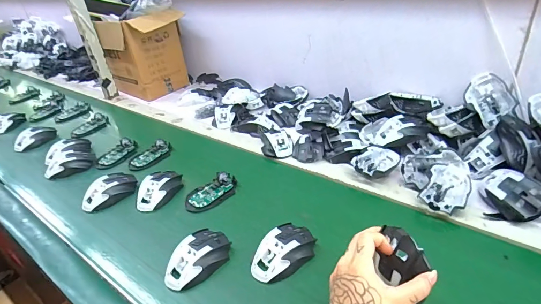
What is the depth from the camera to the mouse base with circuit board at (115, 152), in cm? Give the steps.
Edges: (97, 168), (135, 140)
Physical size across the view: about 12.0 cm
Size in the image = sqrt((135 - 97)^2 + (168 - 140)^2) = 47 px
Focal length: about 340 px
Depth = focal length * physical size / size in the image = 340 * 12.0 / 47 = 86.8 cm
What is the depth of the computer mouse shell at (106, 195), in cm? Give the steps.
Edges: (81, 207), (136, 179)
Physical size across the view: about 13.3 cm
Size in the image = sqrt((136 - 81)^2 + (207 - 179)^2) = 62 px
Depth = focal length * physical size / size in the image = 340 * 13.3 / 62 = 72.9 cm
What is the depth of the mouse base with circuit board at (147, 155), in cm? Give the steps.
Edges: (131, 170), (169, 142)
Physical size across the view: about 11.8 cm
Size in the image = sqrt((169 - 131)^2 + (170 - 142)^2) = 47 px
Depth = focal length * physical size / size in the image = 340 * 11.8 / 47 = 85.4 cm
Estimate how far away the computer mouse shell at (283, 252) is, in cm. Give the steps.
Edges: (252, 276), (308, 229)
Physical size across the view: about 11.5 cm
Size in the image = sqrt((308 - 252)^2 + (276 - 229)^2) = 73 px
Depth = focal length * physical size / size in the image = 340 * 11.5 / 73 = 53.6 cm
